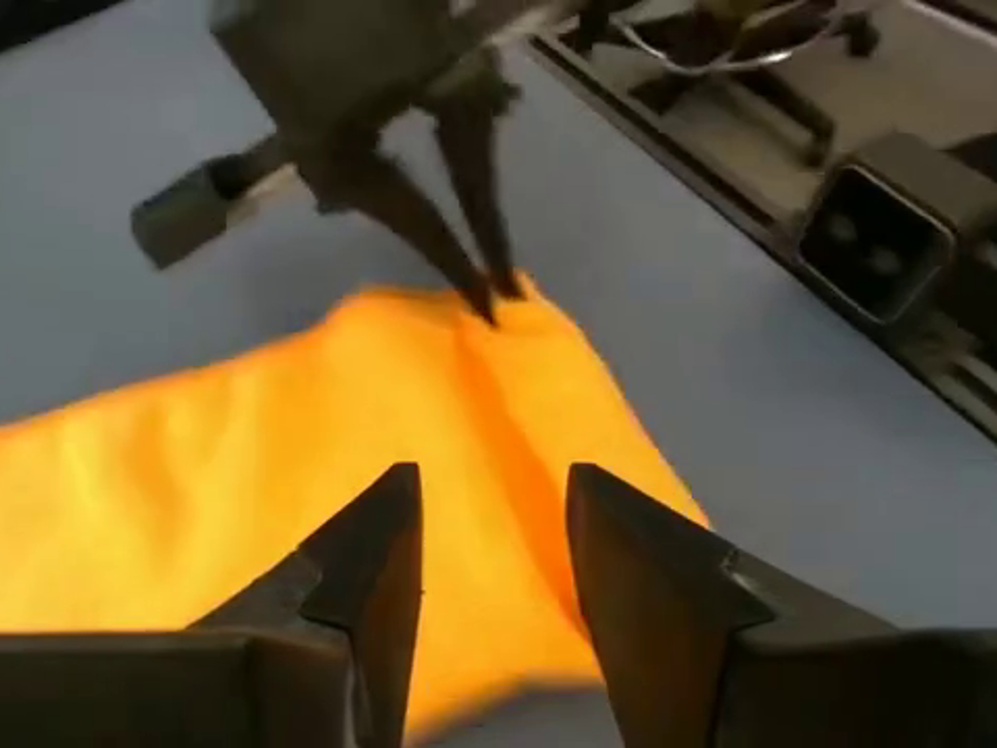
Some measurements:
### Is the gripper to the left of the cloth @ (90, 518) in the image?
no

### How far ahead of the fingertips is the cloth @ (90, 518), measured along the gripper's pointing direction, in cm? Number only.
9.6

